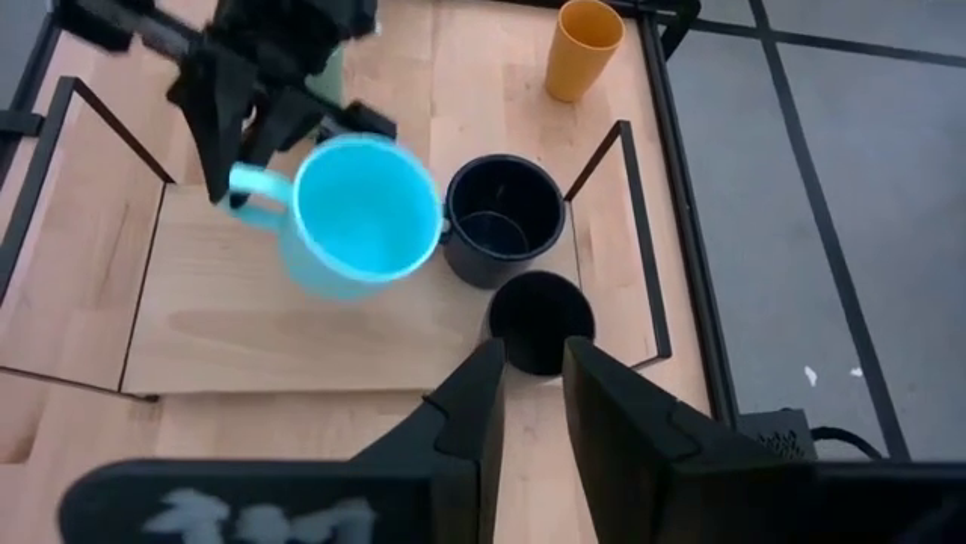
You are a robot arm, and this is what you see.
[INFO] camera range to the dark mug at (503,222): 0.50 m.
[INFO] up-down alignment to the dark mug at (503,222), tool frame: Down by 0.07 m.
